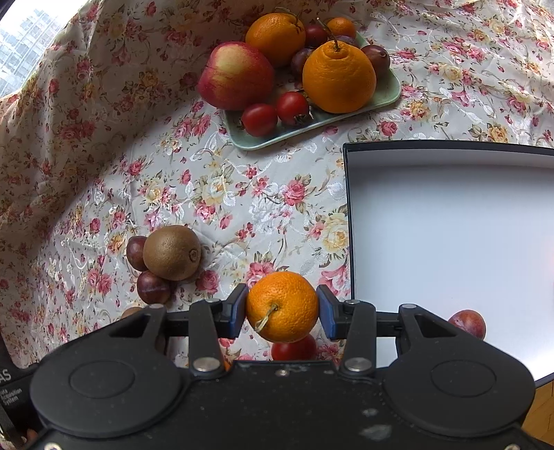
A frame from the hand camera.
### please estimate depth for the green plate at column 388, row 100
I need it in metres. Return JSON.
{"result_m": 0.215}

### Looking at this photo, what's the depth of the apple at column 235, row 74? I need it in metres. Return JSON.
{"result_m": 0.194}

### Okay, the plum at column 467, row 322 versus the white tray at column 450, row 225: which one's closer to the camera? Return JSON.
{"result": "plum"}

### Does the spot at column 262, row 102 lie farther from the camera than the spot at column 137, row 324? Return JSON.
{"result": true}

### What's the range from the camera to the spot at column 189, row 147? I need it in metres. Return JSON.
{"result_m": 0.267}

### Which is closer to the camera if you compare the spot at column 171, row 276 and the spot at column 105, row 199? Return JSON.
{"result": "spot at column 171, row 276"}

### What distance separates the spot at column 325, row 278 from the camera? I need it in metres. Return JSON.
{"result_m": 0.203}

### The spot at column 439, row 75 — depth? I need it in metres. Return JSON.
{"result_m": 0.207}

